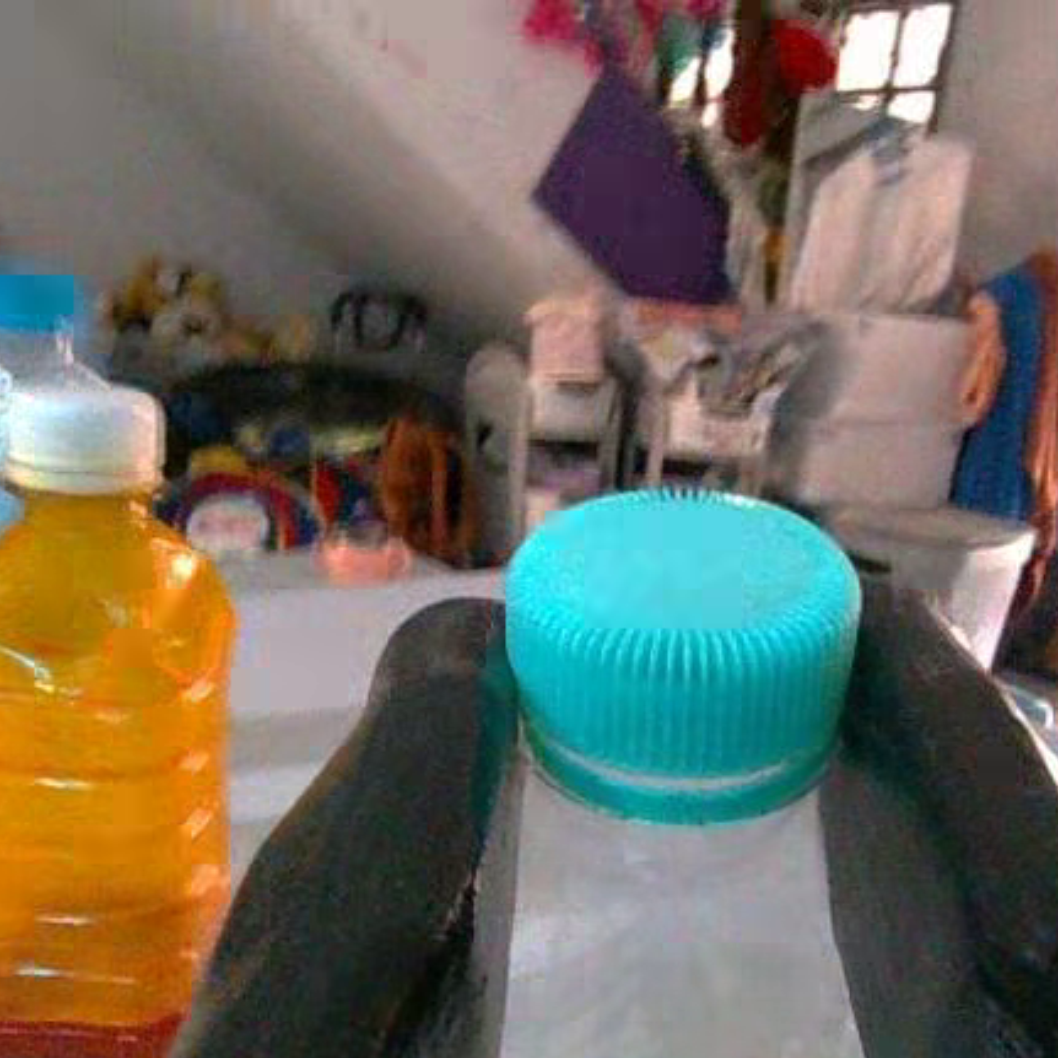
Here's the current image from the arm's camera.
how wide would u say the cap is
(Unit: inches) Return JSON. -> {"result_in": 1.1}
